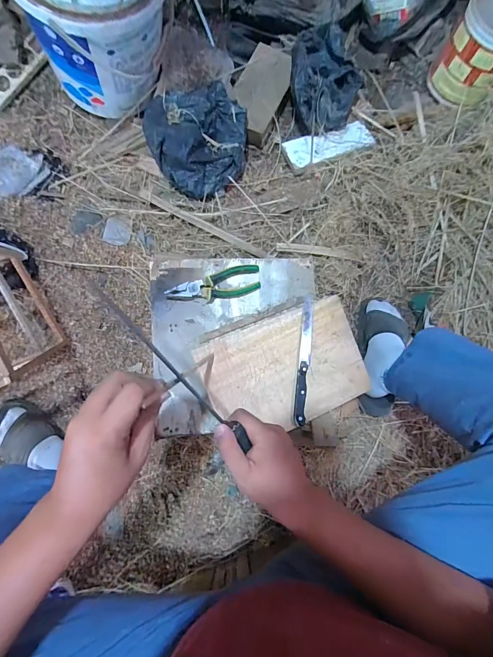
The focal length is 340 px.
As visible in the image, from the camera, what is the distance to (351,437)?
0.789 metres

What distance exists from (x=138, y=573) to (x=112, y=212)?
31.74 inches

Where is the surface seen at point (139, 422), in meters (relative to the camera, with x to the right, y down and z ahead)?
(-0.104, 0.091, 0.327)

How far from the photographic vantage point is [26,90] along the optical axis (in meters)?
0.858

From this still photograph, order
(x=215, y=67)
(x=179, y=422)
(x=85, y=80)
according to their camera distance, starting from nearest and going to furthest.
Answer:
(x=179, y=422), (x=85, y=80), (x=215, y=67)

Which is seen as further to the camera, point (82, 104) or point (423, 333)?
point (82, 104)

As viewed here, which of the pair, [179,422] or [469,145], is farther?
[469,145]

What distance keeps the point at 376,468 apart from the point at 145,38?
104.8cm

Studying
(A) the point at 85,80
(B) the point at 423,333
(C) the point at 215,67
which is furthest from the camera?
(C) the point at 215,67

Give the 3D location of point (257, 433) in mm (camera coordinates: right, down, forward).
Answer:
(13, 122, 392)

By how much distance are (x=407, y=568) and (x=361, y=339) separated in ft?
1.830

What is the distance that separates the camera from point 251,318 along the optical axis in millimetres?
624

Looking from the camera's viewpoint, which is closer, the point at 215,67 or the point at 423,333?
the point at 423,333

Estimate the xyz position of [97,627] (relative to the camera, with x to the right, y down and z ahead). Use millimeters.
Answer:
(-170, 341, 384)

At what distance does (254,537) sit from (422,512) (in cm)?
42.8

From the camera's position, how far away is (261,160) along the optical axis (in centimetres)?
87.8

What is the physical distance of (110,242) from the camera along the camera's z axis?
0.806 meters

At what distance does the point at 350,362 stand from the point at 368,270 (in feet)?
1.086

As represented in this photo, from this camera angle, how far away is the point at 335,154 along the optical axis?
2.744 feet

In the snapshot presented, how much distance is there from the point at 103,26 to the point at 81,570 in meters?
1.059

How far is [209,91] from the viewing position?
76.8cm

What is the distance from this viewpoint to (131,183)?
86.5 cm

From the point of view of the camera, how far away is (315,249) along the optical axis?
83.1 cm
